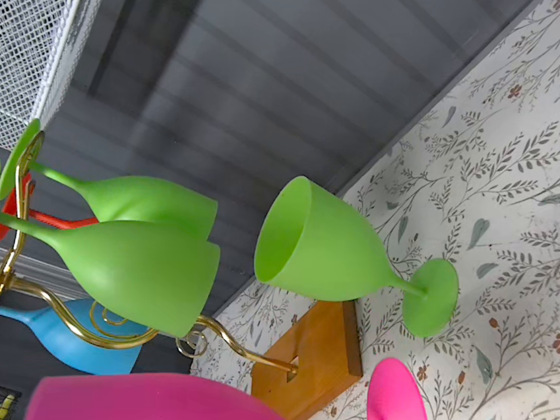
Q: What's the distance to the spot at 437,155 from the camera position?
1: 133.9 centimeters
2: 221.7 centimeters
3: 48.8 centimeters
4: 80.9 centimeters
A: 3
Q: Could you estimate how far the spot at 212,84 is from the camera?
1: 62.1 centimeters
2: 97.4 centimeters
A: 1
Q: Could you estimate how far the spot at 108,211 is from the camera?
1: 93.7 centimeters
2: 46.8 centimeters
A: 2
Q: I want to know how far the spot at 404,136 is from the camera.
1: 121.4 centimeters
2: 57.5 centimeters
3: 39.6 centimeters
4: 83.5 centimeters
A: 2
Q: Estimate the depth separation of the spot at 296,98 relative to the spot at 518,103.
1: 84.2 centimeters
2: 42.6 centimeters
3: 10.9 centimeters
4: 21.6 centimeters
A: 4
